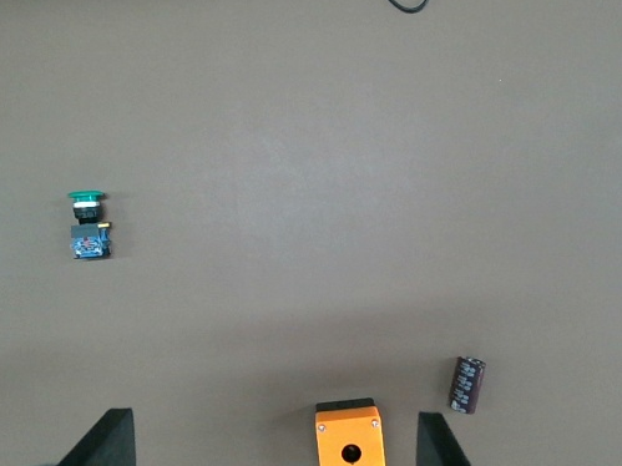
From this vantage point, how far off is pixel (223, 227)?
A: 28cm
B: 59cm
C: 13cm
B
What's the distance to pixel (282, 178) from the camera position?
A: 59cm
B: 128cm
A
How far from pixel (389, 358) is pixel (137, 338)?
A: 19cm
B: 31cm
B
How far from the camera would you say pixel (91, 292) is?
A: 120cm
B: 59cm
B
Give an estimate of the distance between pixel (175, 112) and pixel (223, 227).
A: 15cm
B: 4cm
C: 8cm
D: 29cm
A
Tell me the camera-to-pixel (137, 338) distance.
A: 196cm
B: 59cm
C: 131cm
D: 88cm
B
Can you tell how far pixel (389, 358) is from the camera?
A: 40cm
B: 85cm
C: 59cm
C
